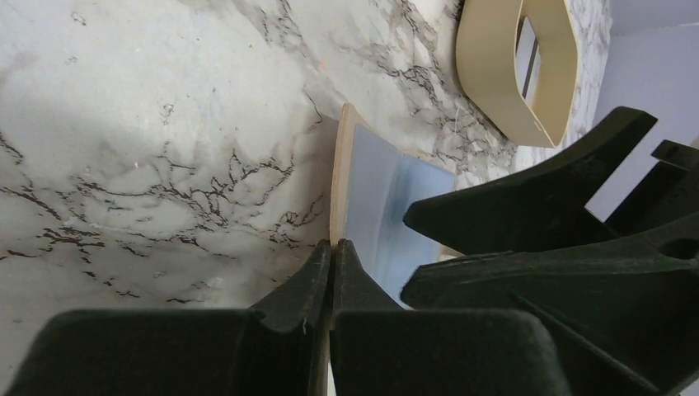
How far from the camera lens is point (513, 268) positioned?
11.4cm

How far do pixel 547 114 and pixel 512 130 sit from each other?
0.260ft

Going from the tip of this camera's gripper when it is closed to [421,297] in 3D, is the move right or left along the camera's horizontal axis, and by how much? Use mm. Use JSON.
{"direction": "right", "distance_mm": 31}

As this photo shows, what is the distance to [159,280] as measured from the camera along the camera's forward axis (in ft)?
0.40

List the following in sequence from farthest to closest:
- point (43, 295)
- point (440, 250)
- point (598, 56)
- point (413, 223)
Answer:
point (598, 56) > point (440, 250) > point (413, 223) > point (43, 295)

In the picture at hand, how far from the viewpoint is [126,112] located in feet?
0.35

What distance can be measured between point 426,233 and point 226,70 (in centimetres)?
12.4

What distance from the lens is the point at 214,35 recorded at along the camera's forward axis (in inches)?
4.84

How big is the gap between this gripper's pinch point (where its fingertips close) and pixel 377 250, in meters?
0.06

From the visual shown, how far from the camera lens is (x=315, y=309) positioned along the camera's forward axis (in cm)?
7.9

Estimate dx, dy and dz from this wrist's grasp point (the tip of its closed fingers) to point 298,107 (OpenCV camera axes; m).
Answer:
(-0.016, -0.060, 0.006)

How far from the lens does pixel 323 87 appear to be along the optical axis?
6.47 inches

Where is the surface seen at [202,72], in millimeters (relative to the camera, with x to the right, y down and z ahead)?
(-52, -45, 122)

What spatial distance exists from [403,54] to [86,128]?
0.16 metres

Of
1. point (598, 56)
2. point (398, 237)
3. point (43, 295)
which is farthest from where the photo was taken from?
point (598, 56)

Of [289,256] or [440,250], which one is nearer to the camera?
[289,256]

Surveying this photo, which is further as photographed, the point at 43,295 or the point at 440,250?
the point at 440,250

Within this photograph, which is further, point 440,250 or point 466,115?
point 466,115

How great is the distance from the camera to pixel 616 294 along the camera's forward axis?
108 mm

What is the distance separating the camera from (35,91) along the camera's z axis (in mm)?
91

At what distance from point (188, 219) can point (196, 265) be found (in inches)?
0.71

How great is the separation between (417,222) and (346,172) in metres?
0.06

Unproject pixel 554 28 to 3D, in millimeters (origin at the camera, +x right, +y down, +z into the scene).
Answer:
(180, -155, 315)

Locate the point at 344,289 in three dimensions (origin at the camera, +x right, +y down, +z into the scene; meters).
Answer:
(-0.002, 0.022, 0.091)

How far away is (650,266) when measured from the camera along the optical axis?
9.9cm

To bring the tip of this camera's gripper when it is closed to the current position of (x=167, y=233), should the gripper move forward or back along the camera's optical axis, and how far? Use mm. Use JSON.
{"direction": "back", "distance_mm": 27}

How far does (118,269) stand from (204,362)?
10.3 cm
